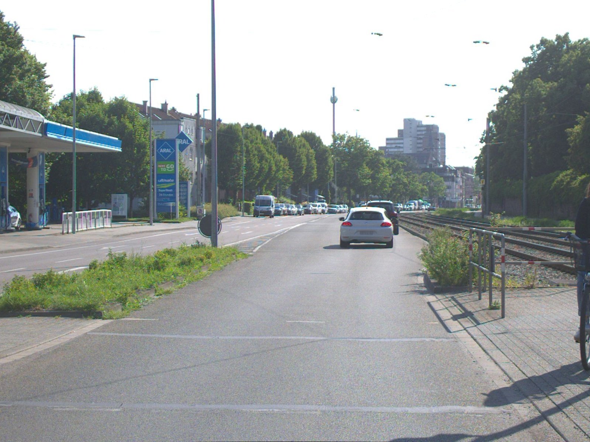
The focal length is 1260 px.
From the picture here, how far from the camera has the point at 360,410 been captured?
9338mm

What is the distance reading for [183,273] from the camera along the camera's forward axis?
22929mm

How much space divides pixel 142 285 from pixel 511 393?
32.1ft

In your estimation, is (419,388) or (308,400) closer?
(308,400)

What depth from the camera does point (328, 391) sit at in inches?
400

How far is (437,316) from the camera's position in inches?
656

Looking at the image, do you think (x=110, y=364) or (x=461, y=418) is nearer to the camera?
(x=461, y=418)

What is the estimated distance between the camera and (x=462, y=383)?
34.8 ft

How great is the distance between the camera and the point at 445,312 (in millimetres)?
17186

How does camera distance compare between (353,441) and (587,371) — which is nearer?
(353,441)

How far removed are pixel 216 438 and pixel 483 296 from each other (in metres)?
11.9

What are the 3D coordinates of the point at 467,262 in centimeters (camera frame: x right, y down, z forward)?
(293, 70, 2145)

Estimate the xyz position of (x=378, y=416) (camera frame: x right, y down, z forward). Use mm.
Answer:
(594, 1389, 9038)

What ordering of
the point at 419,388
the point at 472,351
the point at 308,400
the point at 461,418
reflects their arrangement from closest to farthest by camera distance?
1. the point at 461,418
2. the point at 308,400
3. the point at 419,388
4. the point at 472,351

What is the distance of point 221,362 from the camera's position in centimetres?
1170

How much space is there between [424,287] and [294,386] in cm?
1187

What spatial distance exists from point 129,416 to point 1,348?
3893 millimetres

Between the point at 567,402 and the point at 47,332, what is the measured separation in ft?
21.2

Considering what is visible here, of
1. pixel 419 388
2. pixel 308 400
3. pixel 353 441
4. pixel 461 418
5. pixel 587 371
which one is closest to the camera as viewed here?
pixel 353 441

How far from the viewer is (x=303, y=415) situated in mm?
9000

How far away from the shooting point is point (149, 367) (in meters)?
11.4

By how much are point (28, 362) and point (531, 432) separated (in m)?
5.13

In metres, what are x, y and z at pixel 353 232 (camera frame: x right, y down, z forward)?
(1.95, 0.37, 41.83)
